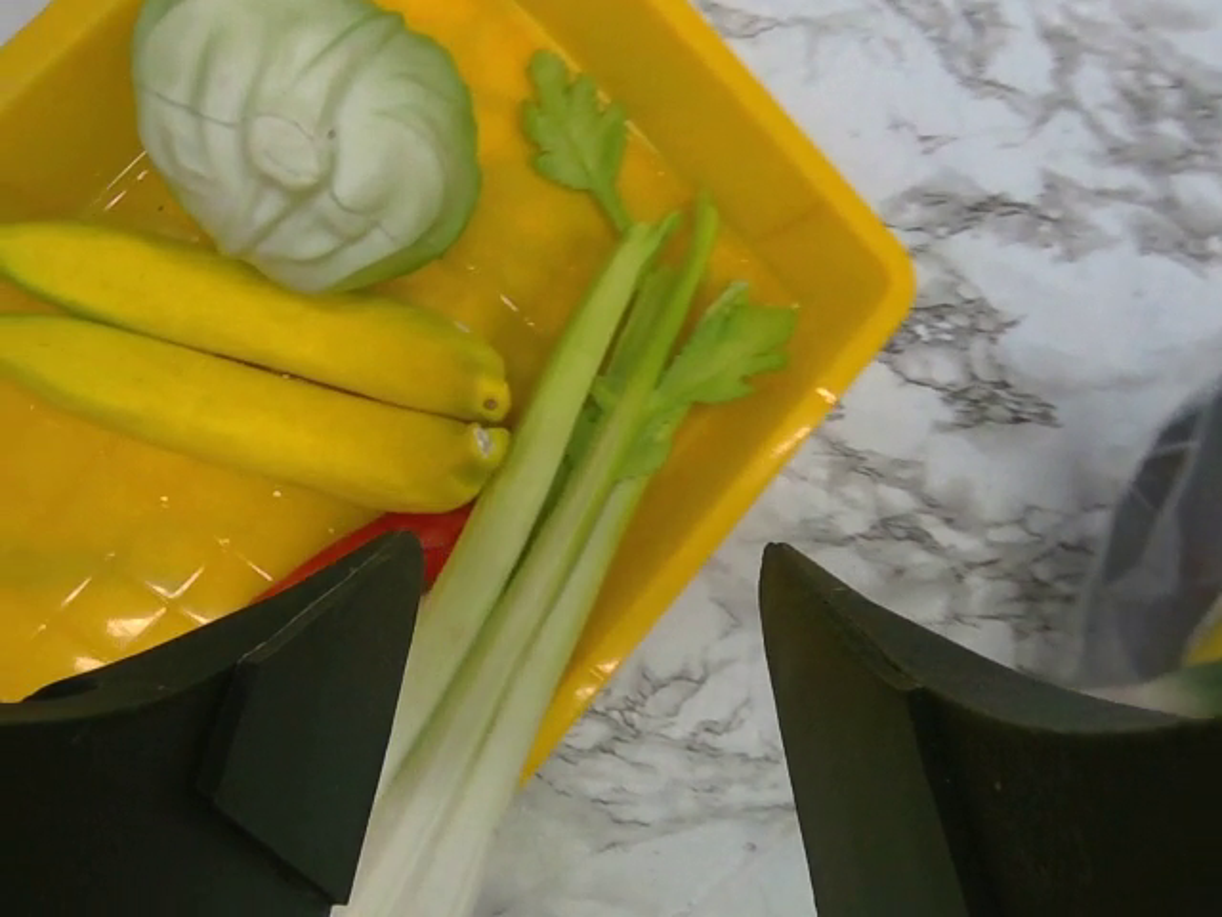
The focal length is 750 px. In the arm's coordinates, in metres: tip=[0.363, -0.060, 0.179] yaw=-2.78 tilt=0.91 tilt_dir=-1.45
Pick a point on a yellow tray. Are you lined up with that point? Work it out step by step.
Yellow tray: at (804, 239)
Where the gripper would land, going straight down: (514, 527)
Offset right in the picture ~ 0.115 m
Offset up in the picture ~ 0.106 m
Picture right, in the arm's axes = (cos(yaw), sin(yaw)) = (cos(-2.78), sin(-2.78)) = (-0.935, -0.354)
Picture up, in the arm's axes = (-sin(yaw), cos(yaw)) = (0.354, -0.935)
Move = offset right * picture right + offset up * picture up = 0.115 * (-0.935, -0.354) + 0.106 * (0.354, -0.935) = (-0.070, -0.140) m
Target = tip + move = (0.363, -0.060) + (-0.070, -0.140) = (0.293, -0.200) m
Distance to move = sqrt((-0.070)**2 + (-0.140)**2) = 0.157 m
Lined up (within 0.02 m)? 0.157 >= 0.02, so no
